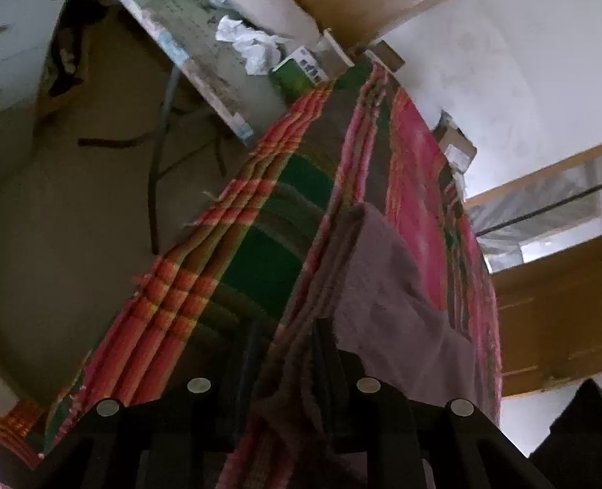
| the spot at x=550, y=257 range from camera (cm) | 166.6 |
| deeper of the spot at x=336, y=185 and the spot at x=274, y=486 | spot at x=336, y=185 |
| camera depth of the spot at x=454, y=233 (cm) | 50.7 |
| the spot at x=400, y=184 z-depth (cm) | 34.7 |
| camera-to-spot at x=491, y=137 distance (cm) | 123.6 |
